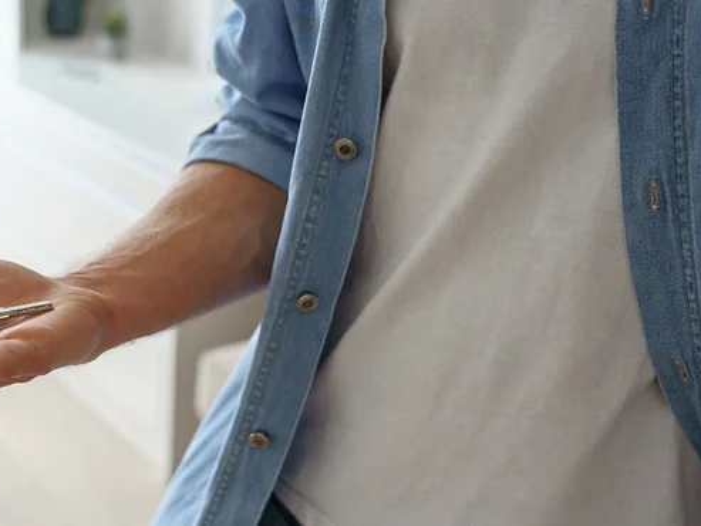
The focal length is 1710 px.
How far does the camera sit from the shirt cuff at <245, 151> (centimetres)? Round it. 106cm
